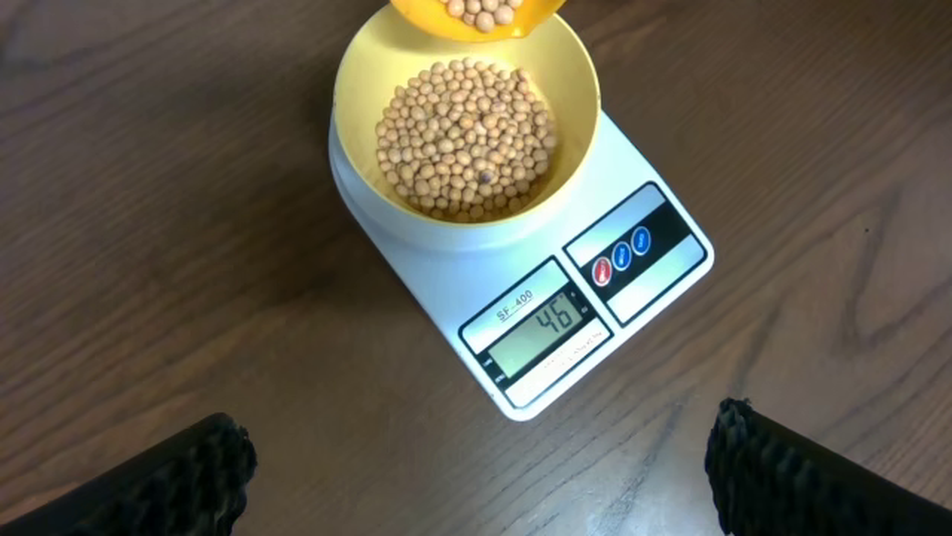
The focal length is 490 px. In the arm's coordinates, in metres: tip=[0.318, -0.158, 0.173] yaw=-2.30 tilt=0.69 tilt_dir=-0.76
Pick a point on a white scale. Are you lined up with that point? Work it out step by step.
White scale: at (537, 302)
Spot straight below the gripper: (468, 404)
Offset right in the image ~ 0.037 m
Offset up in the image ~ 0.055 m
Image right, in the arm's axes = (cos(yaw), sin(yaw)) = (cos(-2.30), sin(-2.30)) = (-0.666, -0.746)
Image up, in the arm's axes = (-sin(yaw), cos(yaw)) = (0.746, -0.666)
Move = offset right * image right + offset up * image up = 0.037 * (-0.666, -0.746) + 0.055 * (0.746, -0.666) = (0.016, -0.064) m
Target = tip + move = (0.318, -0.158) + (0.016, -0.064) = (0.334, -0.222) m
Distance to move = sqrt(0.016**2 + (-0.064)**2) = 0.066 m
Lined up (within 0.02 m)? 0.066 >= 0.02, so no
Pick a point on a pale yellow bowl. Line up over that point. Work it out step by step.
Pale yellow bowl: at (391, 51)
Spot straight below the gripper: (468, 404)
Offset right in the image ~ -0.041 m
Offset up in the image ~ 0.171 m
Image right, in the arm's axes = (cos(yaw), sin(yaw)) = (cos(-2.30), sin(-2.30)) = (-0.666, -0.746)
Image up, in the arm's axes = (-sin(yaw), cos(yaw)) = (0.746, -0.666)
Move = offset right * image right + offset up * image up = -0.041 * (-0.666, -0.746) + 0.171 * (0.746, -0.666) = (0.155, -0.083) m
Target = tip + move = (0.318, -0.158) + (0.155, -0.083) = (0.473, -0.241) m
Distance to move = sqrt(0.155**2 + (-0.083)**2) = 0.176 m
Lined up before moving (within 0.02 m)? 0.176 >= 0.02, so no
